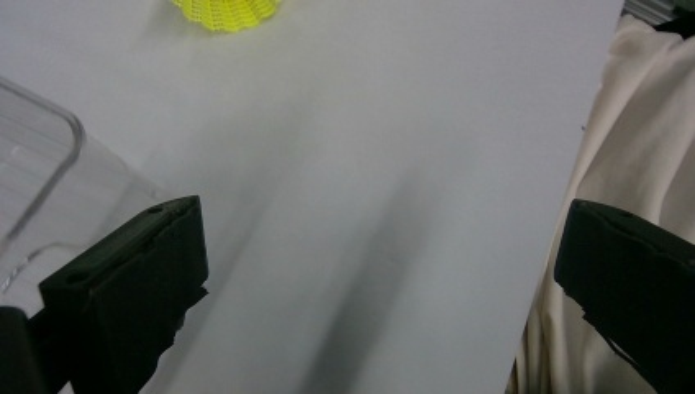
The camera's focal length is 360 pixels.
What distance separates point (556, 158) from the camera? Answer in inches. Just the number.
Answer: 8.1
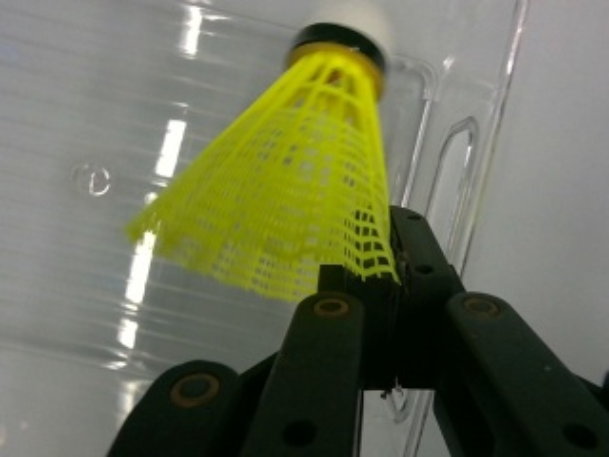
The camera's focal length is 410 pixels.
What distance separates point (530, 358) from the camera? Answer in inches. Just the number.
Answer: 2.3
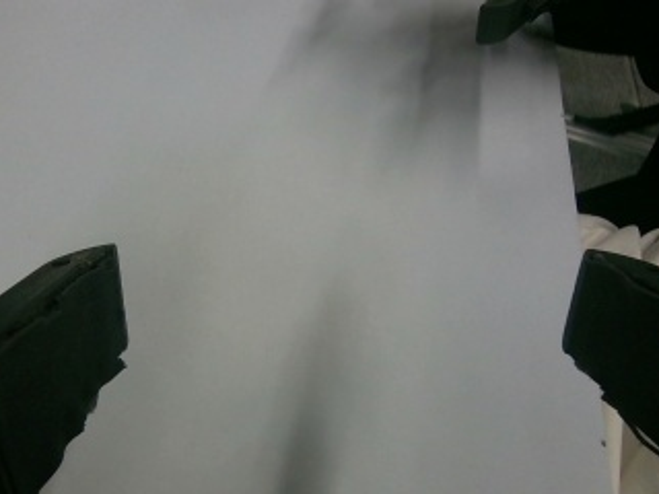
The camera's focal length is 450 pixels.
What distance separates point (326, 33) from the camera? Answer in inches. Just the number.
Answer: 12.0
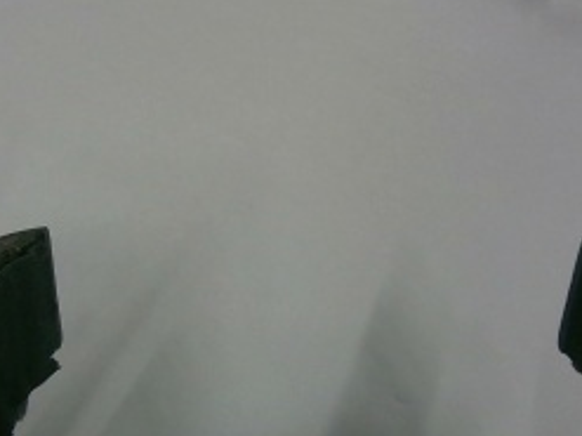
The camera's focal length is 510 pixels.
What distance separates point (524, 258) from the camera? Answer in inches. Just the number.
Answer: 6.9
